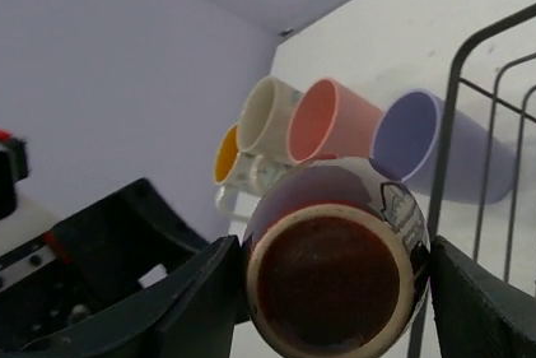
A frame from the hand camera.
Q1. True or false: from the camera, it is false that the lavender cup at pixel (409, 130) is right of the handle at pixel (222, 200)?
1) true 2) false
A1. 2

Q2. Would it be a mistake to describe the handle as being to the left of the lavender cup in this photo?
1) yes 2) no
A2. 2

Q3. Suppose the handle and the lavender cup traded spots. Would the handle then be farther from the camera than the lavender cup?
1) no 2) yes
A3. 1

